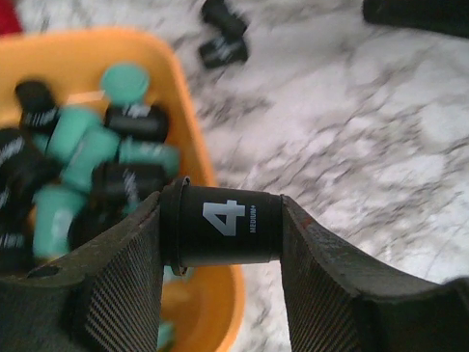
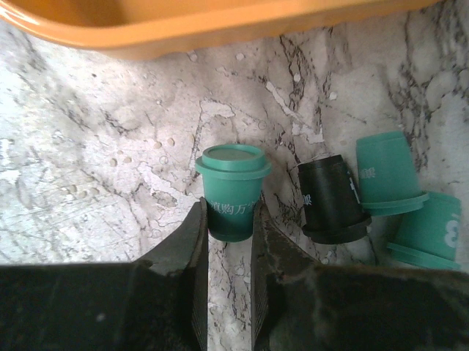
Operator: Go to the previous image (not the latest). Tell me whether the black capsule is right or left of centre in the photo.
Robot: Left.
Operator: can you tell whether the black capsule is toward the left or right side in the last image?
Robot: Right.
